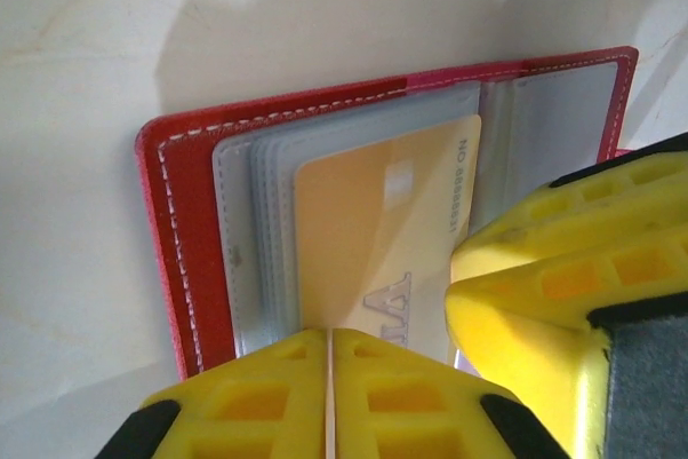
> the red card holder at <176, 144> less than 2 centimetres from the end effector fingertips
no
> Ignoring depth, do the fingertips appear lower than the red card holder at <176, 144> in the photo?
yes
